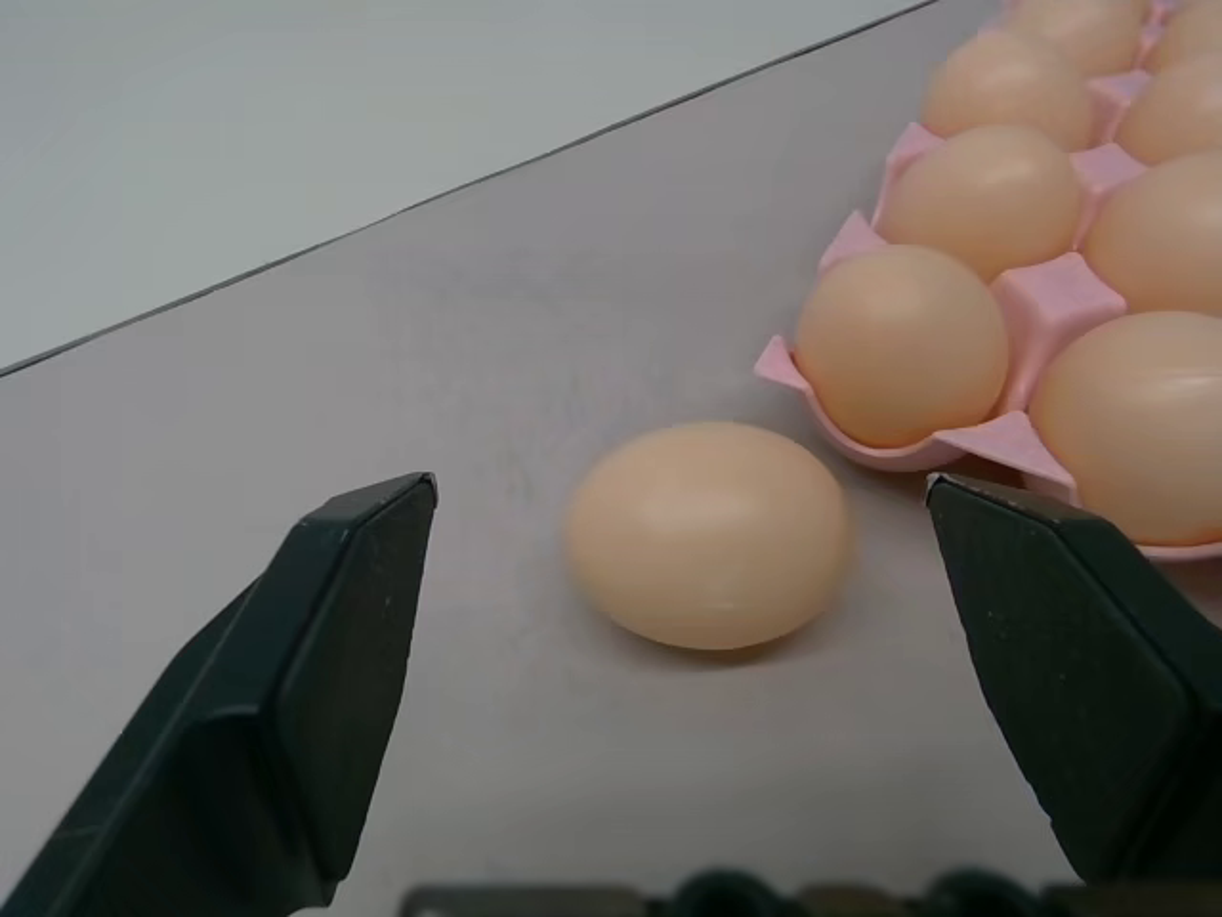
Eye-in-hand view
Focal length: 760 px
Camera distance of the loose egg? 11.3 cm
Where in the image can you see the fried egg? fried egg not found
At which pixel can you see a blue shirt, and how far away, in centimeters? not in the image
